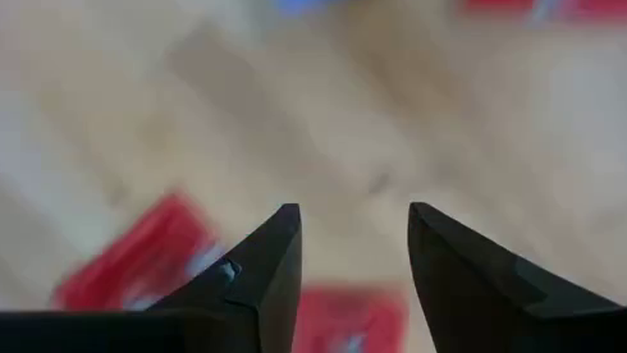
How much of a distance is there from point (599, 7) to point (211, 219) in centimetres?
16.6

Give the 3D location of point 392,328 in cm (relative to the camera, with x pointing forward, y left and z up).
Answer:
(19.6, -3.7, -7.0)

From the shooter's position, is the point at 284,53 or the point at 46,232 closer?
the point at 284,53

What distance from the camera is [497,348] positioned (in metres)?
0.066

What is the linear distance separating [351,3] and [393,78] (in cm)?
3.0

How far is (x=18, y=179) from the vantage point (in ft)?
0.657

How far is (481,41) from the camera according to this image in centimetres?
13.9

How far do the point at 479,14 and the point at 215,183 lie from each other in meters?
0.122

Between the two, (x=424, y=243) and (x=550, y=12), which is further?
(x=550, y=12)

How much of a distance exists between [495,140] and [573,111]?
28 mm

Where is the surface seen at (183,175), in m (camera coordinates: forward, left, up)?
(0.183, 0.056, 0.001)

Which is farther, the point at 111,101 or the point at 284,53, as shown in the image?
the point at 111,101

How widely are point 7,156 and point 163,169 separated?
0.078m

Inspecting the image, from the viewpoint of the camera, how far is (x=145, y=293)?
0.673 feet

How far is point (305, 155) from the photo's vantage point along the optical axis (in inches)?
6.65

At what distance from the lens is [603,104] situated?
0.461 ft

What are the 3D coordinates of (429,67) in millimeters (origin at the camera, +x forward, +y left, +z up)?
(146, -41, 39)

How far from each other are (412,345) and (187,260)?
11.3 centimetres

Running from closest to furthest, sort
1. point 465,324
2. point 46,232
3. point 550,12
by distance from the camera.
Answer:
point 465,324
point 550,12
point 46,232

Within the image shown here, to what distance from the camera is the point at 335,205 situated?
17.6cm

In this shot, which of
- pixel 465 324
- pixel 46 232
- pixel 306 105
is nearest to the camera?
pixel 465 324

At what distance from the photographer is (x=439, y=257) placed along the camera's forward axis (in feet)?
0.282

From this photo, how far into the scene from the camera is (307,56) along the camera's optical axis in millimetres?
152
